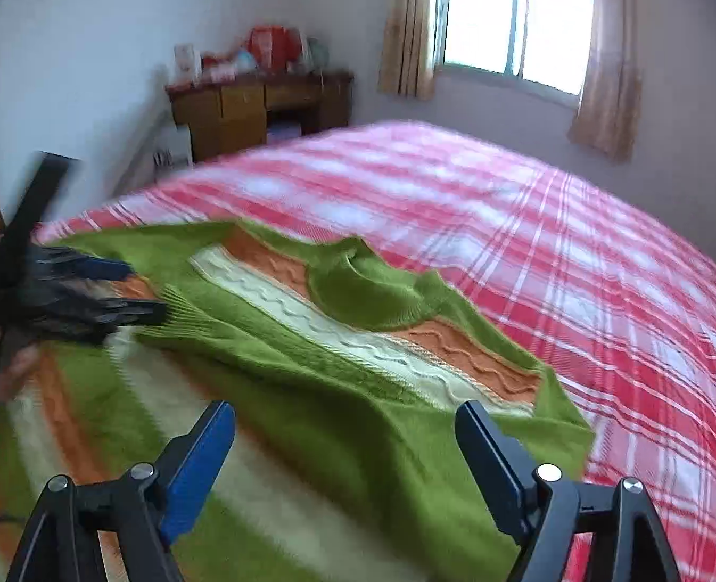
Prompt: Is the surface at (403, 404) or the surface at (344, 109) the nearer one?
1) the surface at (344, 109)
2) the surface at (403, 404)
Response: 2) the surface at (403, 404)

Prompt: Based on this photo, what's the distance between the surface at (378, 39) and the surface at (148, 185)?
1) 83.9 cm
2) 184.4 cm
Response: 2) 184.4 cm

Prompt: Could you estimate how much farther the surface at (148, 185) is from the camera than the surface at (412, 468)?
1) 158.7 cm
2) 302.7 cm
3) 1100.9 cm
4) 577.2 cm
Response: 1) 158.7 cm

Prompt: Camera-to-surface at (186, 545) range?
1) 92.1 cm
2) 10.7 cm
3) 22.0 cm
4) 45.0 cm
Response: 2) 10.7 cm

Prompt: Next, the distance between the surface at (412, 468) and the surface at (186, 545).
1) 12.2 cm
2) 2.0 cm
3) 6.6 cm
4) 3.6 cm
Response: 1) 12.2 cm

Prompt: How far is the surface at (358, 138) from where the picture was taken?
1) 166.6 cm
2) 85.5 cm
3) 43.8 cm
4) 22.5 cm
Response: 2) 85.5 cm

Prompt: What's the z-distance of the surface at (378, 39) from the camera?
1) 179.8 cm
2) 572.3 cm
3) 320.8 cm
4) 100.8 cm
Response: 1) 179.8 cm

